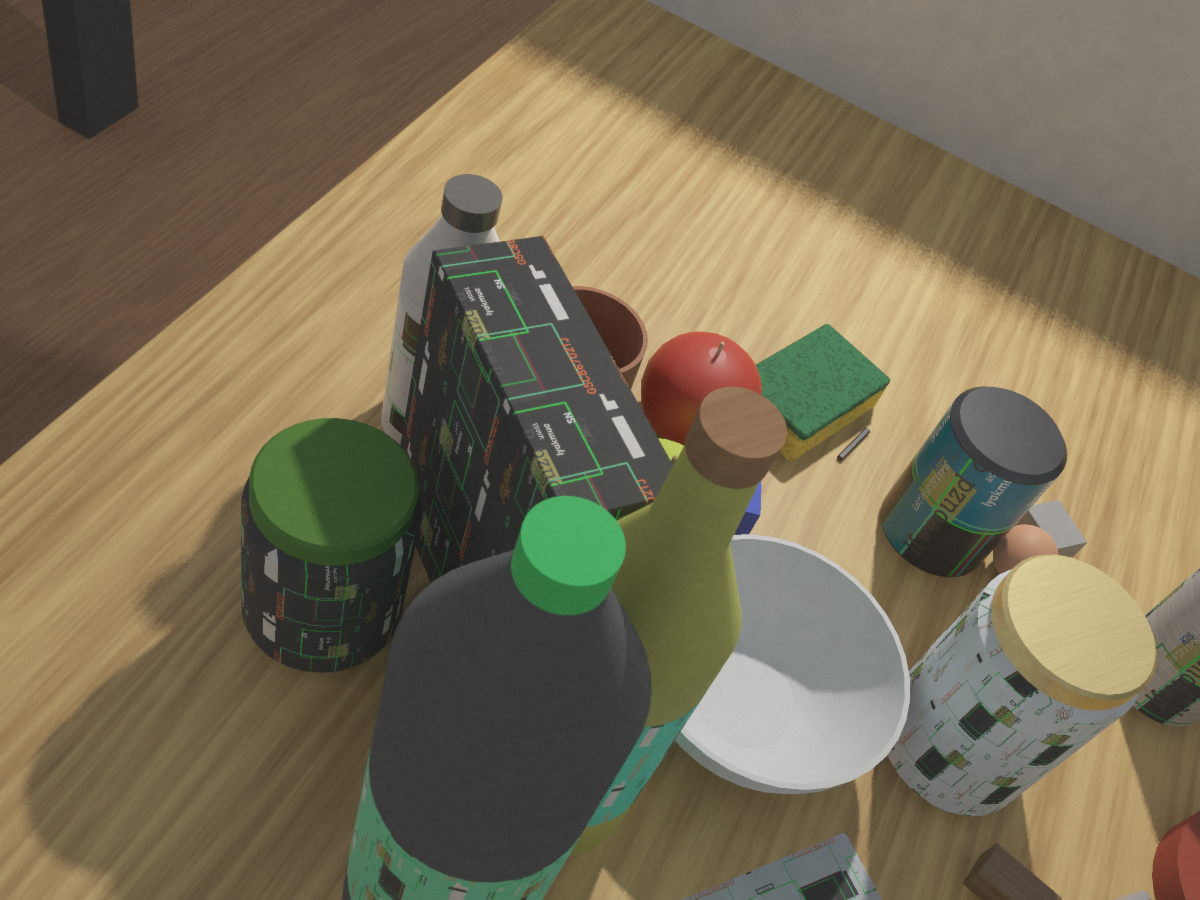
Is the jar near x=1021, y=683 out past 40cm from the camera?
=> Yep.
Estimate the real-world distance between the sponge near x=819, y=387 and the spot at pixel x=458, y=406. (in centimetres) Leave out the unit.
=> 31.8
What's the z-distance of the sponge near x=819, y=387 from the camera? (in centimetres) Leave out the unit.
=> 80.2
